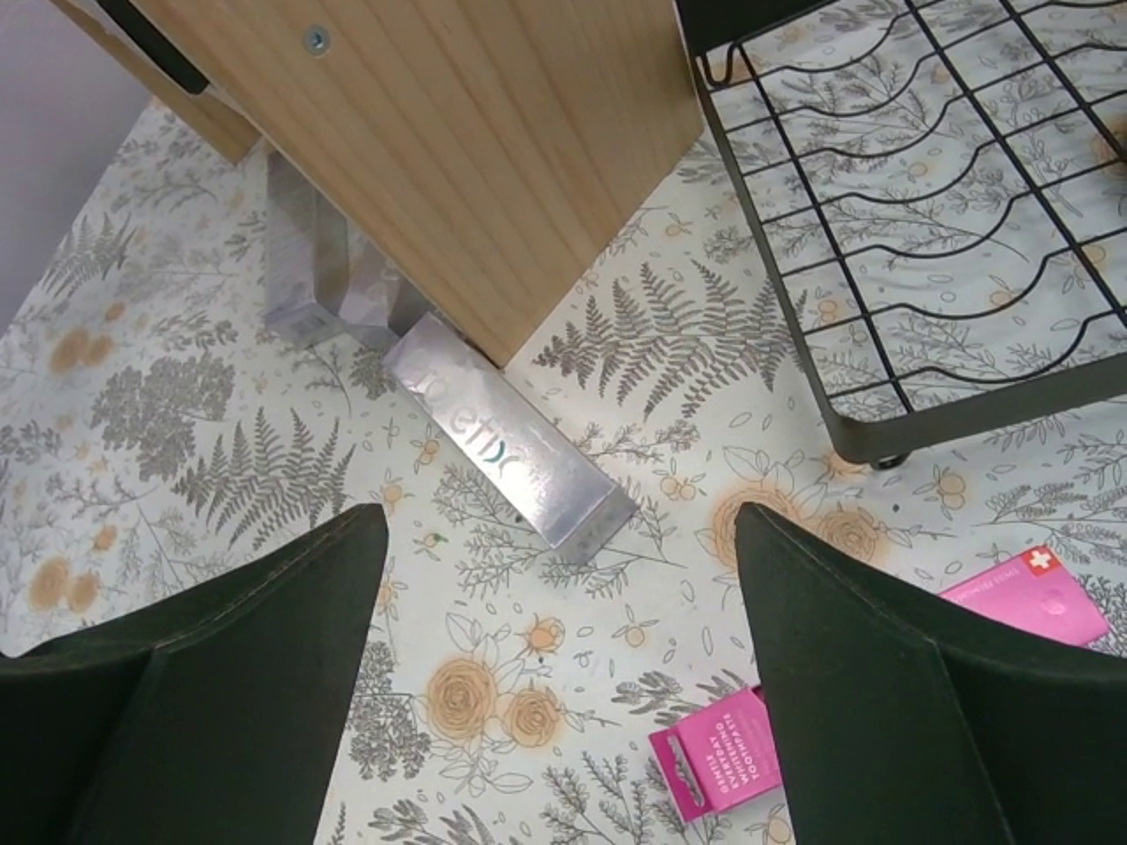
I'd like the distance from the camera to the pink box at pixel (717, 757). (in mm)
271 mm or so.
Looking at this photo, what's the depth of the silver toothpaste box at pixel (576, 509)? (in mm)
328 mm, roughly.
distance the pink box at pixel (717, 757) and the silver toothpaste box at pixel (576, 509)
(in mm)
121 mm
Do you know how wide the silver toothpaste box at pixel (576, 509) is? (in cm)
I'd put it at 4 cm.
